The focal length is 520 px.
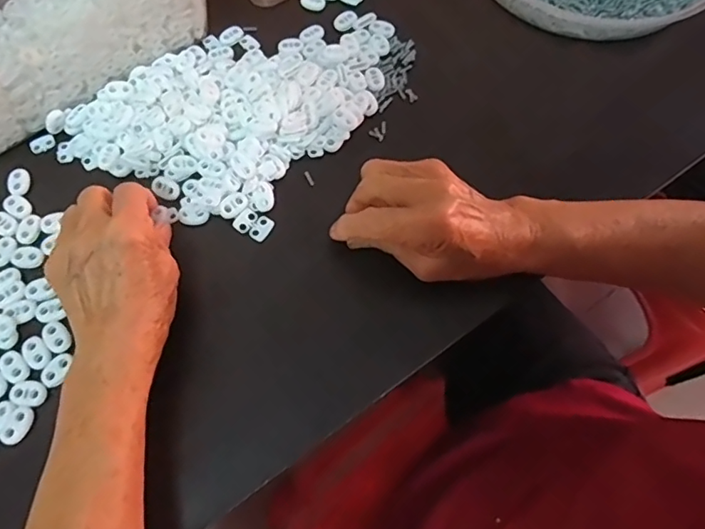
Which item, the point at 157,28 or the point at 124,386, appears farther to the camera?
the point at 157,28

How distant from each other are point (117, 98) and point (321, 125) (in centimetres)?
16.2

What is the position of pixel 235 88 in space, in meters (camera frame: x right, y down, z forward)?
(-0.094, -0.142, 0.399)

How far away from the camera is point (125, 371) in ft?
0.912

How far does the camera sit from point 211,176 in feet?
1.240

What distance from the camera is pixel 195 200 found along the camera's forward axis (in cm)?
37.5

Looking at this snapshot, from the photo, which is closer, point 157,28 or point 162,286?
point 162,286

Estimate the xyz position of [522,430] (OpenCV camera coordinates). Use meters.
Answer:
(0.121, 0.117, 0.410)

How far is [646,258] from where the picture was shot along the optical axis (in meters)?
0.354

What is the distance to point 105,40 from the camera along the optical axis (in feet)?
1.194

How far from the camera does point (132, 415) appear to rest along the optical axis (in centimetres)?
27.5

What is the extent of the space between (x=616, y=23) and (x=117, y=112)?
0.412 meters

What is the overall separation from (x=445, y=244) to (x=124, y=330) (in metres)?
0.189

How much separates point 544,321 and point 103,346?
442 millimetres

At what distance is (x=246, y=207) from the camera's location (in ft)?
1.239

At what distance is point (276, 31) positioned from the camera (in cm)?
43.9

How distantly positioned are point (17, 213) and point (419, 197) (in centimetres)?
29.3

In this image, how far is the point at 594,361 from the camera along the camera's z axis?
1.842ft

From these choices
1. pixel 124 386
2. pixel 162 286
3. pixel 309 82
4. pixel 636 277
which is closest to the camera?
pixel 124 386

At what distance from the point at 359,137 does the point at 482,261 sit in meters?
0.143

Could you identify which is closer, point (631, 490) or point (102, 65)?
point (631, 490)

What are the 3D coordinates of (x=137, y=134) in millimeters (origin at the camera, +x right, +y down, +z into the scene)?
(-166, -101, 382)

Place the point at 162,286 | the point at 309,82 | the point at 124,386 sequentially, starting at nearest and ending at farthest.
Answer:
the point at 124,386, the point at 162,286, the point at 309,82
